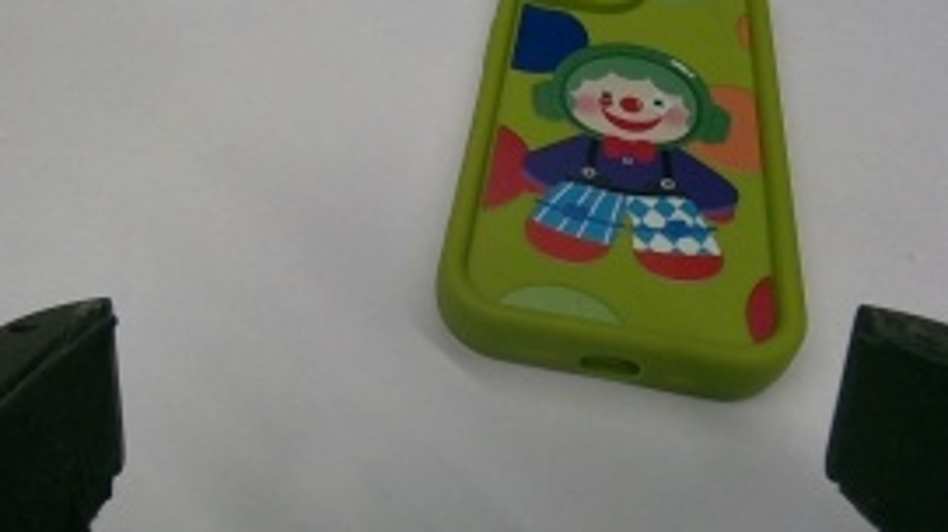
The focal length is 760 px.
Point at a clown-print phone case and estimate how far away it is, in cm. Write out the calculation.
Position in the image: (624, 260)
Edges: (474, 125), (787, 184)
Apparent size = √((787 − 474)² + (184 − 125)²) = 319 px
Real size ≈ 7.4 cm
Depth = focal length × real size / apparent size = 760 × 7.4 / 319 = 17.6 cm
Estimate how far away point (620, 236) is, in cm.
16.7
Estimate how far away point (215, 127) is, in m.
0.20
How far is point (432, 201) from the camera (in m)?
0.19
